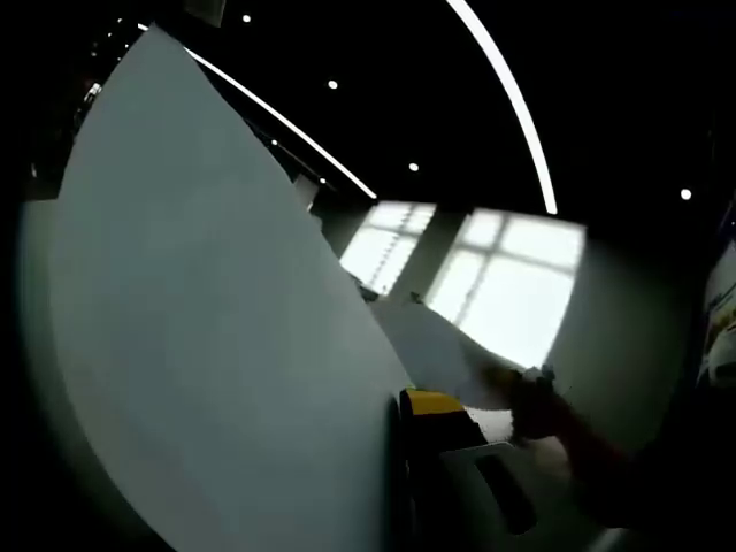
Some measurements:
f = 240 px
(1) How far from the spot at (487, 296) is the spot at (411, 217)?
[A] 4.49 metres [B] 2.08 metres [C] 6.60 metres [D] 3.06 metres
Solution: B
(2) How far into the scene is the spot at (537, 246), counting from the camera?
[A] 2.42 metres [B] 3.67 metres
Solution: A
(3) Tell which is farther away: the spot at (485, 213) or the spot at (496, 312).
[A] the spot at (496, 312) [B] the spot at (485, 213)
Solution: B
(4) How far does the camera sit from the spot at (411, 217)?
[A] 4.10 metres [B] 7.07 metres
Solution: A
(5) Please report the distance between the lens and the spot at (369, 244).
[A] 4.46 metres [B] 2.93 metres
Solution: A
